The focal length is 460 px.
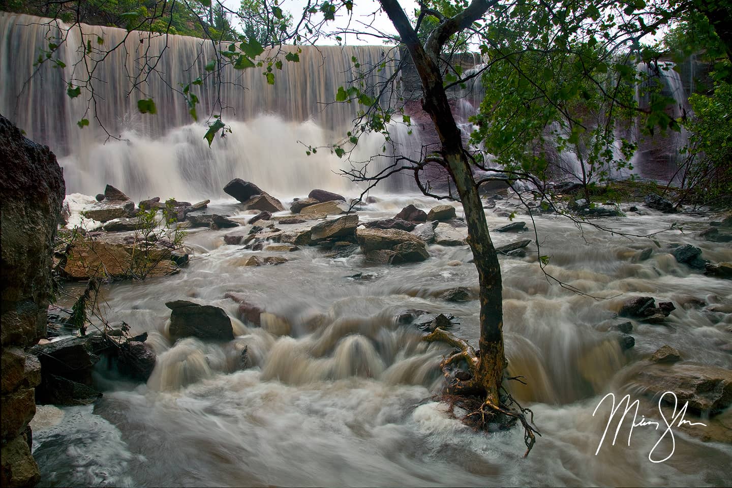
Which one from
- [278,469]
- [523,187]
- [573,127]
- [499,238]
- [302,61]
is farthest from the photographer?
[302,61]

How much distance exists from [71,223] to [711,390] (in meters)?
14.0

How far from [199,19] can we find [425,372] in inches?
140

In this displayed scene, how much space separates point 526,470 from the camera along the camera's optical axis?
3.20m

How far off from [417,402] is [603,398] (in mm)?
1671

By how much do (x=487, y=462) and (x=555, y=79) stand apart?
3123mm

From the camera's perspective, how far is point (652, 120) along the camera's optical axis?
2084 millimetres

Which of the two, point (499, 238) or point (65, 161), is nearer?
point (499, 238)

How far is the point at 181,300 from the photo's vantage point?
18.4 feet

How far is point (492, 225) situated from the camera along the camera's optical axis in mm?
11867

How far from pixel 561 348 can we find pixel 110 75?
20.3 m

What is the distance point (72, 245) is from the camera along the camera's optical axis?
5.97 metres

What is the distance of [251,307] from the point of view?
6285 millimetres

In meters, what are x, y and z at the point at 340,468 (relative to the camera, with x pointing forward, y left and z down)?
(3.29, 0.18, 1.60)

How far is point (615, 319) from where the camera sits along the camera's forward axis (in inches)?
216

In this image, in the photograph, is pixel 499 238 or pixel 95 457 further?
pixel 499 238

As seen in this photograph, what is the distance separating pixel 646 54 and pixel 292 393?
400 centimetres

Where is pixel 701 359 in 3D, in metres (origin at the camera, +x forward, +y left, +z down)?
(4.62, -3.34, 1.15)

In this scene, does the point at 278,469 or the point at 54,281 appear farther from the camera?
the point at 54,281

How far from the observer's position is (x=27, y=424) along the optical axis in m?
2.35

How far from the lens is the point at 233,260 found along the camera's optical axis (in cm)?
925

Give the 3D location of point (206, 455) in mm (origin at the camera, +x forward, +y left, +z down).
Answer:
(3252, 1117, 1484)

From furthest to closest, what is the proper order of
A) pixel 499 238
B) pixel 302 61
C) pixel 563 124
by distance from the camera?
1. pixel 302 61
2. pixel 499 238
3. pixel 563 124
